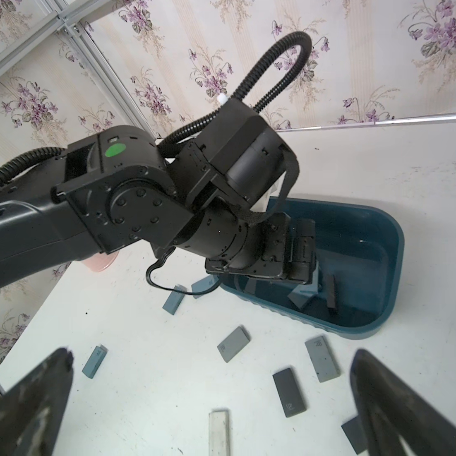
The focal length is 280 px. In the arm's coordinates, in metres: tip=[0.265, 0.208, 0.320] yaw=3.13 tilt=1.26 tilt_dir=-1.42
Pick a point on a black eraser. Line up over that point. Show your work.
Black eraser: pixel (292, 403)
Where the gripper would land: (336, 451)
Gap right in the picture ≈ -0.037 m
Gap up in the picture ≈ 0.044 m
Picture right, in the arm's axes = (cos(yaw), sin(yaw)) = (cos(3.13), sin(3.13)) = (-1.000, 0.012)
Picture up, in the arm's axes = (-sin(yaw), cos(yaw)) = (-0.012, -1.000)
Move = gap right × picture right + gap up × picture up = -0.037 × (-1.000, 0.012) + 0.044 × (-0.012, -1.000) = (0.036, -0.044) m
Target = tip + move = (0.265, 0.208) + (0.036, -0.044) = (0.301, 0.164) m
Length of the move = √(0.036² + (-0.044)²) = 0.057 m
Lined up to begin with (within 0.02 m)? 0.057 ≥ 0.02, so no
